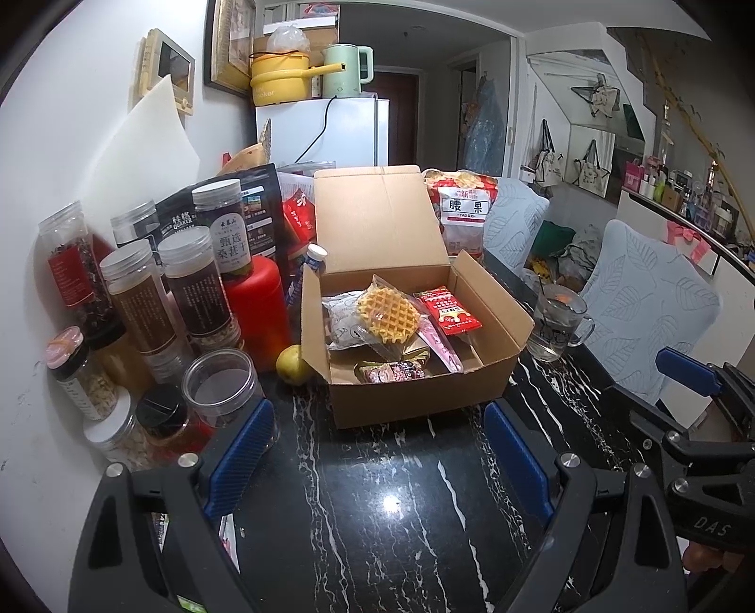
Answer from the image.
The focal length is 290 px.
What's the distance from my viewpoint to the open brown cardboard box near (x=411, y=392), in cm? 30.7 cm
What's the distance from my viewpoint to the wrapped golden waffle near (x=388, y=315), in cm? 39.3 cm
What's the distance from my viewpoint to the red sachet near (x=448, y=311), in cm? 43.2 cm
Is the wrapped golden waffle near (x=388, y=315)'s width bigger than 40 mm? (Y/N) Y
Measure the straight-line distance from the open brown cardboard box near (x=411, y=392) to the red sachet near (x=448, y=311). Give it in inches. 6.7 in
